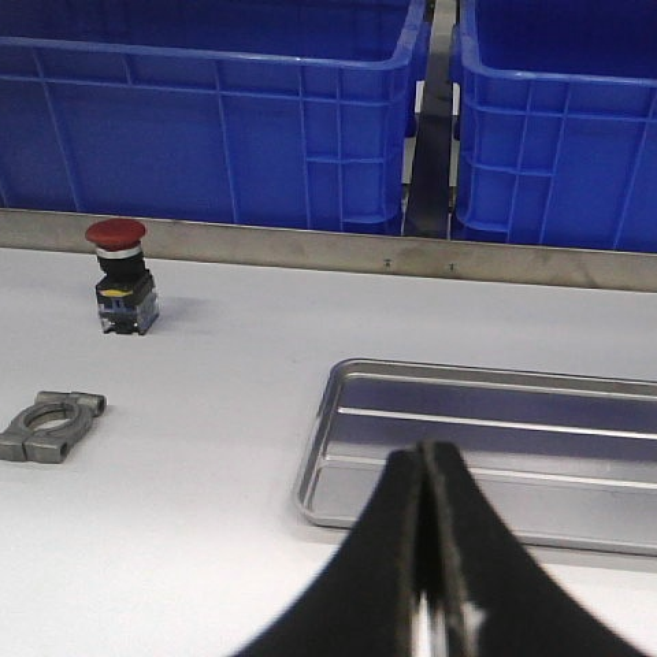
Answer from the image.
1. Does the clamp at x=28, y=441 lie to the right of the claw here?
no
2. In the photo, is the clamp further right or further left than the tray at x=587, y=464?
left
